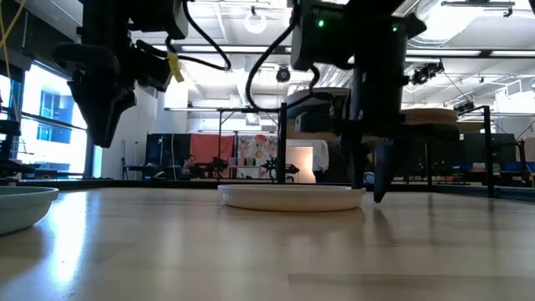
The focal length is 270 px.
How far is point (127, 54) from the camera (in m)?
0.35
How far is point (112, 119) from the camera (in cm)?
37.8
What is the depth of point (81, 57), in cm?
27.5
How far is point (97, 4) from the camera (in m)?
0.34
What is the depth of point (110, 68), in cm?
28.4
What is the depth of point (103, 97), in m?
0.34
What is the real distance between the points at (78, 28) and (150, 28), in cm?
8.3
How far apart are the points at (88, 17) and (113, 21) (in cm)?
2.9
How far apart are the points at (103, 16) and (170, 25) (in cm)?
8.0
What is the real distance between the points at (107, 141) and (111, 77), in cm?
9.4
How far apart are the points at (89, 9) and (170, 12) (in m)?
0.10
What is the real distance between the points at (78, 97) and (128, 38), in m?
0.10
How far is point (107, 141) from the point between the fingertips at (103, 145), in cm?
1.4
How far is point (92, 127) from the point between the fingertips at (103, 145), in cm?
3.1
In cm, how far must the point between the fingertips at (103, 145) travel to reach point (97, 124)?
3.3
